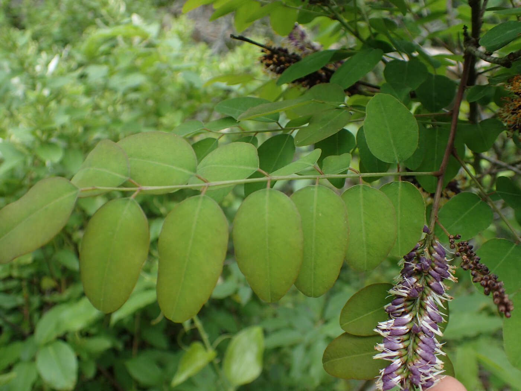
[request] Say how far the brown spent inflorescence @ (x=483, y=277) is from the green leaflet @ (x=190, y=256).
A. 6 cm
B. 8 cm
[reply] B
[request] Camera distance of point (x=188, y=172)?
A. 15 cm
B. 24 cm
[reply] A
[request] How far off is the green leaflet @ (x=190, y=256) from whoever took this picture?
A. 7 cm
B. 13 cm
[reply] B
